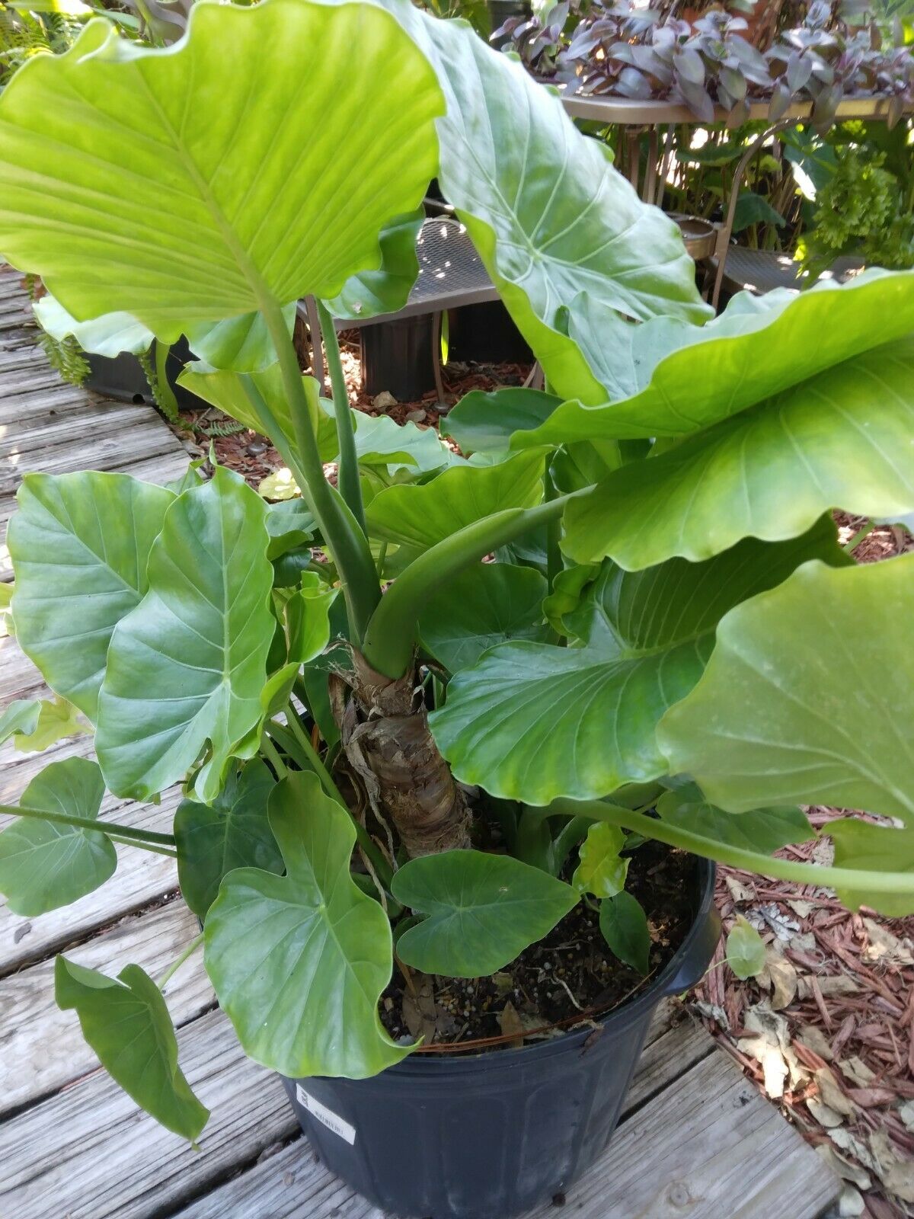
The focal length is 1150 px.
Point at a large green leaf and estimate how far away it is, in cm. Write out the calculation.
Pixel: (605, 678)
Opposite edges: (458, 777), (828, 521)
Apparent size = sqrt((828 - 458)^2 + (777 - 521)^2) = 450 px
True size ≈ 36.1 cm
Depth = focal length * true size / apparent size = 1150 * 36.1 / 450 = 92.3 cm
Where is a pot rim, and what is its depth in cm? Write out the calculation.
Pixel: (582, 1034)
Opposite edges: (387, 1076), (711, 914)
Apparent size = sqrt((711 - 387)^2 + (1076 - 914)^2) = 362 px
True size ≈ 32.6 cm
Depth = focal length * true size / apparent size = 1150 * 32.6 / 362 = 103.6 cm
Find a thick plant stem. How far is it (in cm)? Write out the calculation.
Pixel: (322, 491)
Opposite edges: (263, 300), (361, 637)
Apparent size = sqrt((361 - 263)^2 + (637 - 300)^2) = 351 px
True size ≈ 28.5 cm
Depth = focal length * true size / apparent size = 1150 * 28.5 / 351 = 93.4 cm
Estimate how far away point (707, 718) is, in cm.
74.1
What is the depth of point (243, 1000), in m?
0.935
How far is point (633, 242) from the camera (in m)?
1.037
